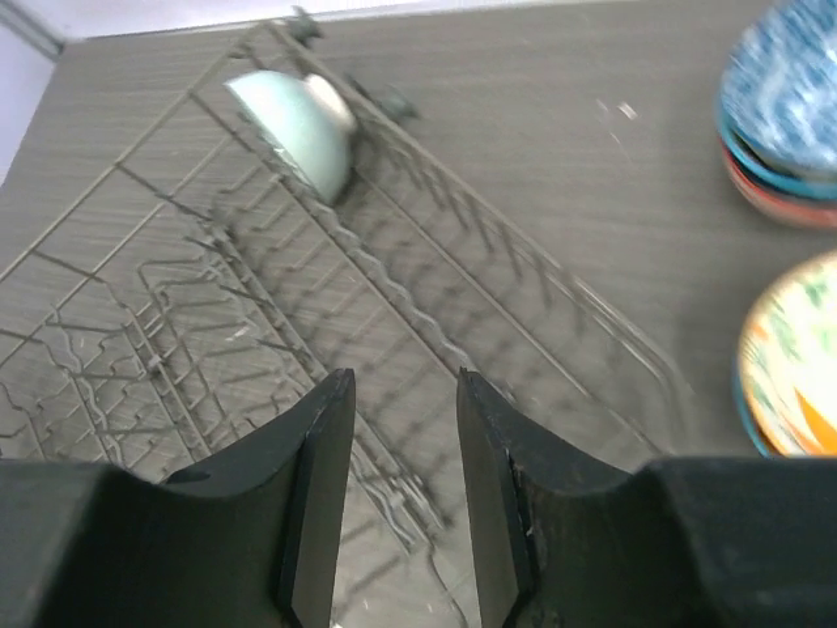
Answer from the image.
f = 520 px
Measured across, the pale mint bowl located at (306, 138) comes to 45mm.
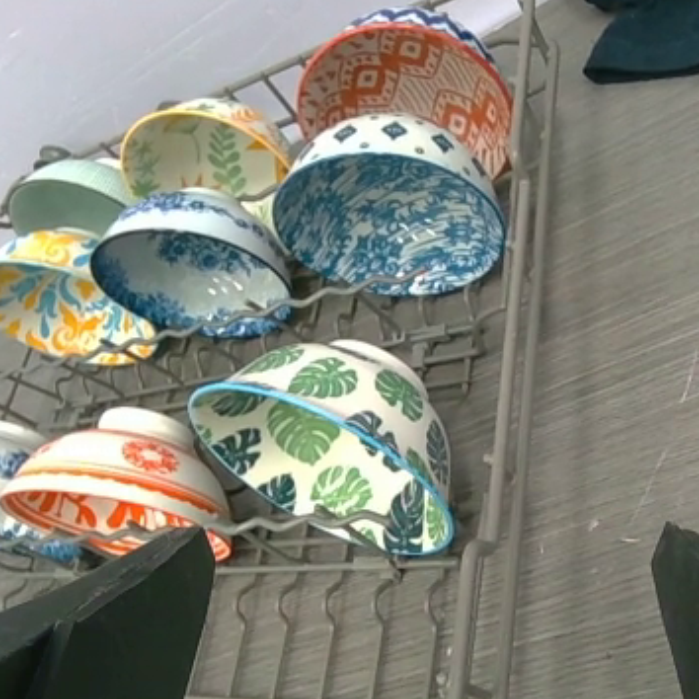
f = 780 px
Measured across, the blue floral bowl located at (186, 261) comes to 115mm.
